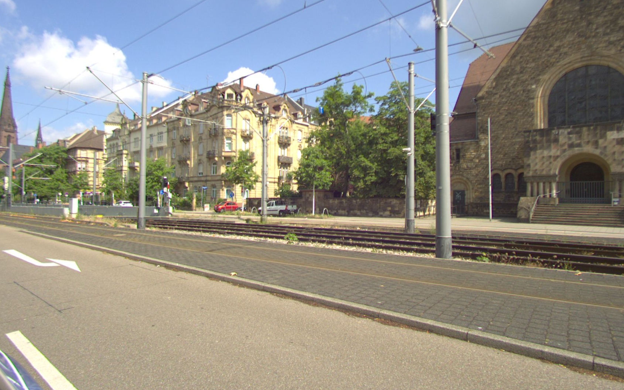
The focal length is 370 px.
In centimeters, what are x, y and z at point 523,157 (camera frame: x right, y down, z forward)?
(1813, -310, 3174)

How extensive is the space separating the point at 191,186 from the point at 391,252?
191 ft

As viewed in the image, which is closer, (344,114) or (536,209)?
(536,209)

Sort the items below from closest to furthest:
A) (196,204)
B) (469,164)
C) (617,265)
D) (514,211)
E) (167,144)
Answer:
(617,265)
(514,211)
(469,164)
(196,204)
(167,144)

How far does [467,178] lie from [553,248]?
82.5 feet

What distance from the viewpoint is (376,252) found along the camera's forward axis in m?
10.5

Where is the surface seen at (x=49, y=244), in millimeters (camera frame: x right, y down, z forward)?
(-8438, 1529, 11771)

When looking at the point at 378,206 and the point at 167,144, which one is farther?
the point at 167,144

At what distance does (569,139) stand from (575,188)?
462 centimetres

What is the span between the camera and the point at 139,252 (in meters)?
9.07

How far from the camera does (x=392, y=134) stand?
32.9m

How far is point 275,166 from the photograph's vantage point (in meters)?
65.5

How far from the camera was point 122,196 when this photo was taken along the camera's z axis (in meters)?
72.8

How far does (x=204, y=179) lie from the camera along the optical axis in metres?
61.7

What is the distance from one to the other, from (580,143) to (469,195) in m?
10.1

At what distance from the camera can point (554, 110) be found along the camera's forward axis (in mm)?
30867

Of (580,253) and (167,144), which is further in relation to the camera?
(167,144)

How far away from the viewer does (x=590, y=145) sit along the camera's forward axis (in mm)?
25878

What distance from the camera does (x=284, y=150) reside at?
67.5 m

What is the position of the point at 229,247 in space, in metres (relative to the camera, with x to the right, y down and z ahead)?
(-2.35, 1.44, 10.49)

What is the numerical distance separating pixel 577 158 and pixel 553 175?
3.61 meters

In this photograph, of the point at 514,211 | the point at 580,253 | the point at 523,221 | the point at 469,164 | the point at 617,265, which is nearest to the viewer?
the point at 617,265

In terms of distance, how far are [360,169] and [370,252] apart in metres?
23.0
